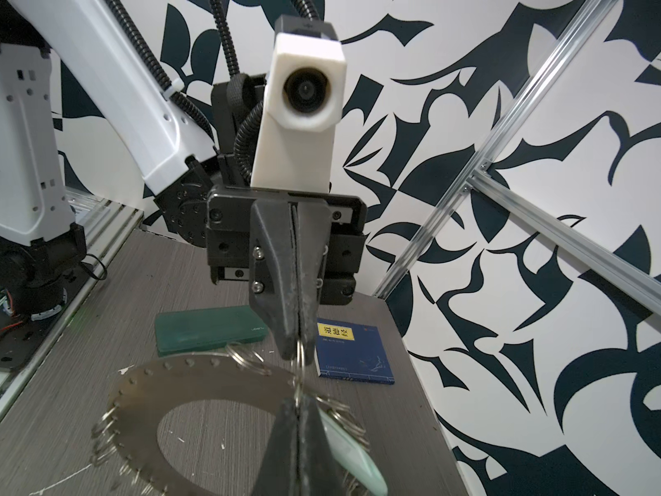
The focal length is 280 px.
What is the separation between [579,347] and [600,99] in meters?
0.41

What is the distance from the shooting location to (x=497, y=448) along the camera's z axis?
54.3 centimetres

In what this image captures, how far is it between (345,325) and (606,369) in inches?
16.76

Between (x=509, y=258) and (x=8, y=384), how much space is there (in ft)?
2.78

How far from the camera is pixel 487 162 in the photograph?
2.377 ft

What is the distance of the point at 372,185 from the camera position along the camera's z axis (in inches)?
28.89

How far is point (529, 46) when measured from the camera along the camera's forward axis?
2.063 feet

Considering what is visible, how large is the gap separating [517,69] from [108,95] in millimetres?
761

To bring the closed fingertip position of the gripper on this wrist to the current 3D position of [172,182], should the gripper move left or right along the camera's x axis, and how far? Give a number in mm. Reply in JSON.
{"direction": "left", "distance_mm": 128}

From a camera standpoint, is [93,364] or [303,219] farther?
[93,364]

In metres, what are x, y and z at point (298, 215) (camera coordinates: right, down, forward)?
(-0.018, -0.016, 0.146)

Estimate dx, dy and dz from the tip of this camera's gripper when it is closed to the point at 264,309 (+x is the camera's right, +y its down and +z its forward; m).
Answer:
(-0.025, -0.019, 0.057)

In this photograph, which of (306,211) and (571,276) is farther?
(571,276)

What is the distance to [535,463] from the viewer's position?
19.39 inches

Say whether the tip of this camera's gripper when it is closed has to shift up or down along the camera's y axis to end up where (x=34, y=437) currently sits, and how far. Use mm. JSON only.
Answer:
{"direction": "down", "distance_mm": 156}

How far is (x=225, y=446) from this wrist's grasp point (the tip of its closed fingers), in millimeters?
379

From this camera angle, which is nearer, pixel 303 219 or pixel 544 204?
pixel 303 219

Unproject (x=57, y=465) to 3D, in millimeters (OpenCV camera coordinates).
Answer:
(-309, 230, 275)

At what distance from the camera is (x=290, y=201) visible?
0.499 ft

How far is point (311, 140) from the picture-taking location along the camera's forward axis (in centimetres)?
15.1

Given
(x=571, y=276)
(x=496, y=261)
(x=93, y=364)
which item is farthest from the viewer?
(x=496, y=261)

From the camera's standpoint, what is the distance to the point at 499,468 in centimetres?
53.0

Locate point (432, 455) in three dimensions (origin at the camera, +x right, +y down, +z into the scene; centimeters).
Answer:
(18.8, 36.5, 54.5)

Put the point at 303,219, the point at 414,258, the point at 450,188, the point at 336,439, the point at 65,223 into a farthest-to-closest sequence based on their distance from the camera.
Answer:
the point at 414,258, the point at 450,188, the point at 65,223, the point at 303,219, the point at 336,439

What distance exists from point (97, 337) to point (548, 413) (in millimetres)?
736

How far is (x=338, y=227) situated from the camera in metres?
0.19

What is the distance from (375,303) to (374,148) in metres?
0.41
